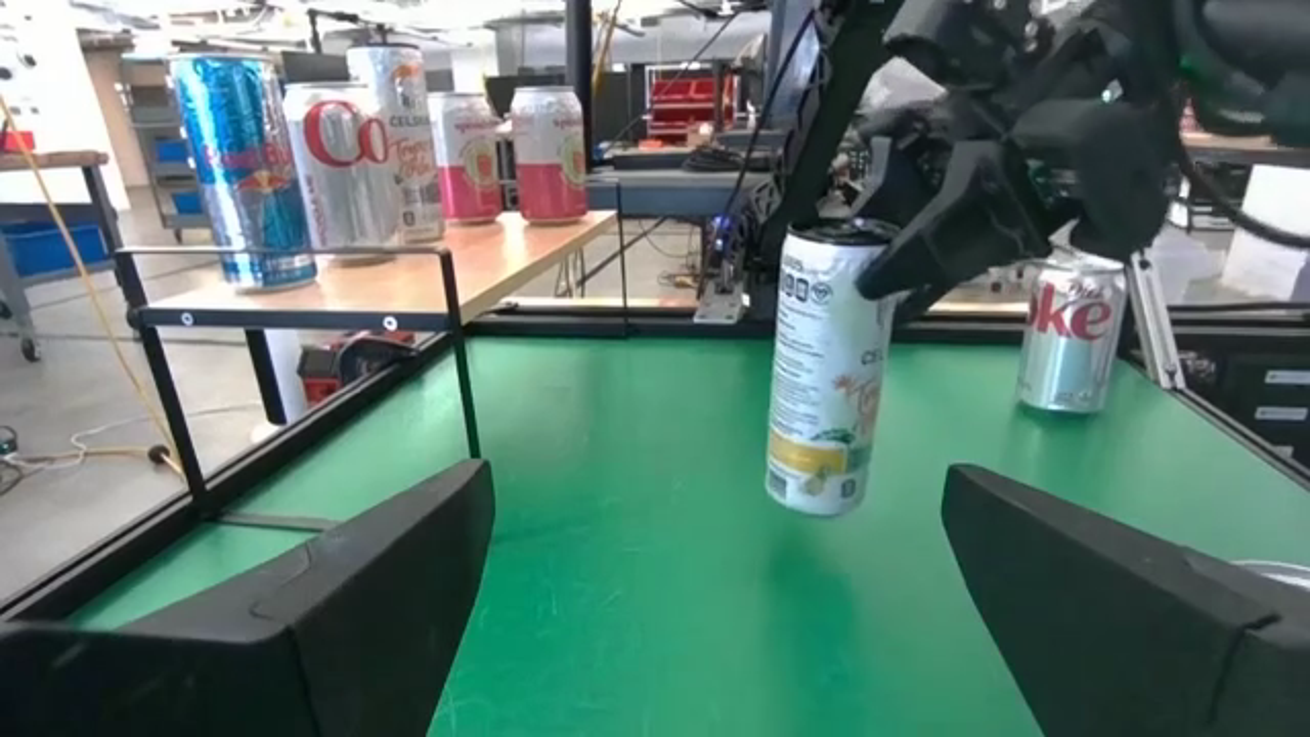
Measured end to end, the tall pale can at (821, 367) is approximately 15 cm.
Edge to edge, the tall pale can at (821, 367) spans 5 cm.
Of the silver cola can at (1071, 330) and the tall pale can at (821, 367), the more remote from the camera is the silver cola can.
